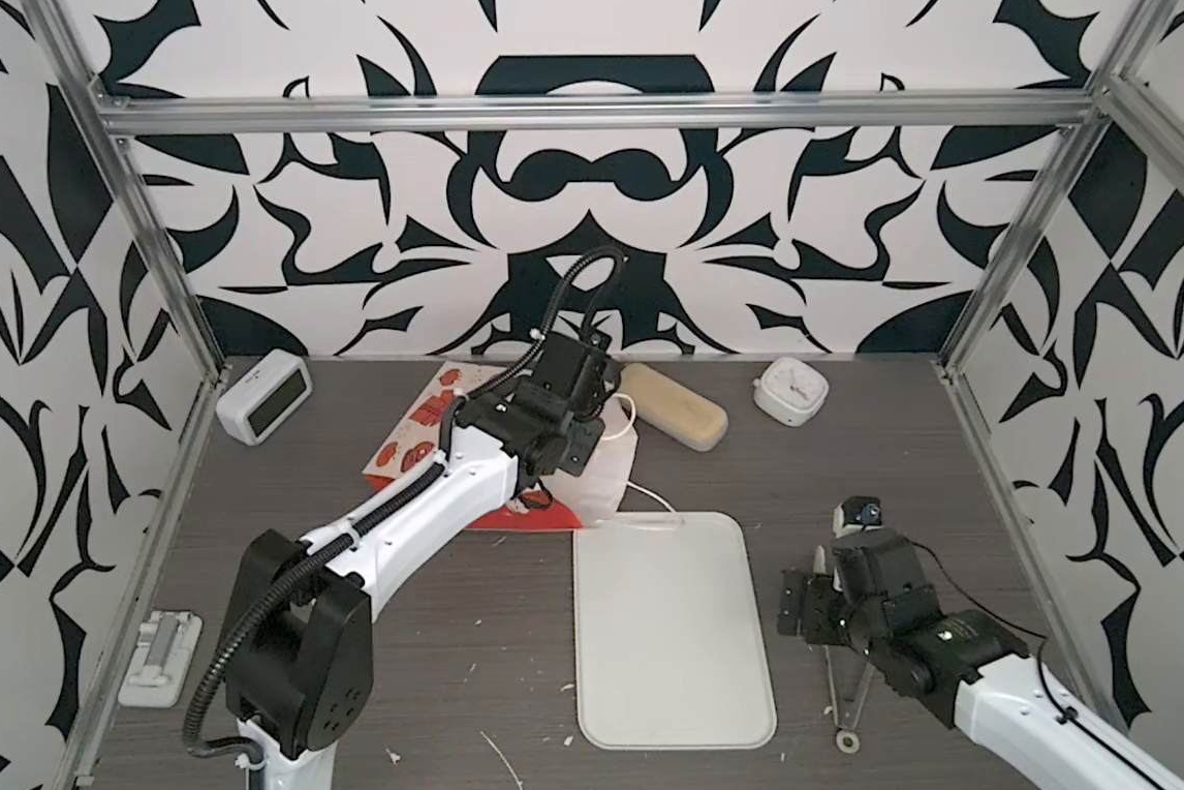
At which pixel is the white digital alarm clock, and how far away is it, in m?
(271, 393), 1.095 m
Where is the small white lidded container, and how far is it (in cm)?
(791, 391), 114.8 cm
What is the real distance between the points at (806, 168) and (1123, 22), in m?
0.361
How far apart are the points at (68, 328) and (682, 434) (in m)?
0.789
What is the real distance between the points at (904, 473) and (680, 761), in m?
0.541
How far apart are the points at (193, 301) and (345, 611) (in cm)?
87.1
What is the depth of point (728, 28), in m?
0.891
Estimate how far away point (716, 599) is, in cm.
97.1
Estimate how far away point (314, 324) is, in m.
1.223
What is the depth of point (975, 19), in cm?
89.0
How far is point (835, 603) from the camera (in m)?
0.760
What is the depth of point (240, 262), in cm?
113.9
